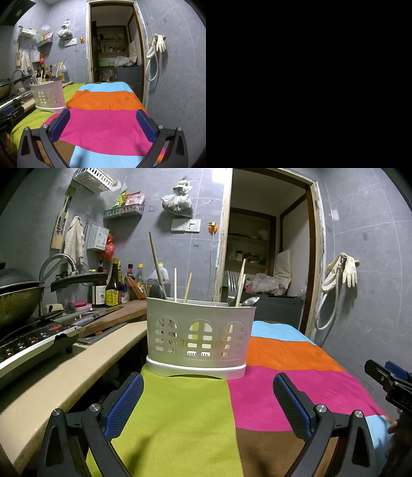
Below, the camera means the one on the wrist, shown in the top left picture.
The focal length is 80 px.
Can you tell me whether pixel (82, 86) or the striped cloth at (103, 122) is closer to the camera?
the striped cloth at (103, 122)

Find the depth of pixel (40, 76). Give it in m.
0.769 m

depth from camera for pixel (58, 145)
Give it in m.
0.123 m

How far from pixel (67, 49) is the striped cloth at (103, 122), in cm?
96.5 cm

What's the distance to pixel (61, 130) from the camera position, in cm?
7.4 cm

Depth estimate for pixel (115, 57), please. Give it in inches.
81.9 in

